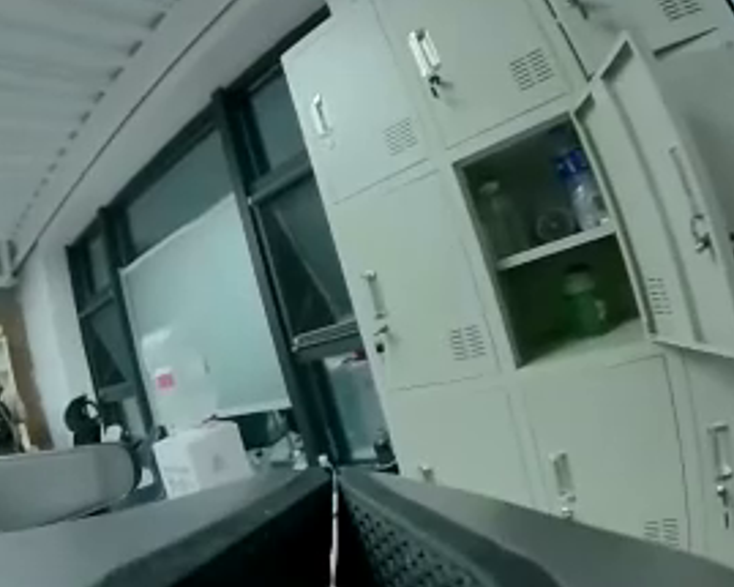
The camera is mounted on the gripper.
**what depth is point (634, 203) at
Use a full sentence.**
Point (634, 203) has a depth from the camera of 0.57 m.

**distance camera point (304, 151)
Use a full sentence.**
Point (304, 151) is at a depth of 1.86 m.

**distance camera point (710, 236)
Use a full sentence.**
The distance from the camera to point (710, 236) is 0.41 m.

**Tell me the distance from the viewpoint to point (402, 375). Use a full sentence.**
Point (402, 375) has a depth from the camera of 0.89 m.

**Depth reading at point (107, 121)? Use a full sentence.**
The range from the camera to point (107, 121) is 2.22 m.

**Figure out whether point (282, 36) or point (77, 298) is nearer the camera. Use a full sentence.**
Between point (282, 36) and point (77, 298), the nearer to the camera turns out to be point (282, 36).

**Estimate the real-world distance between point (634, 203) and point (710, 236). Use a full sentence.**
The segment joining point (634, 203) and point (710, 236) has a length of 0.18 m.

**Between point (282, 36) and point (402, 375), how far is it? Use a full sentence.**
In the real scene, point (402, 375) and point (282, 36) are separated by 1.85 m, point to point.

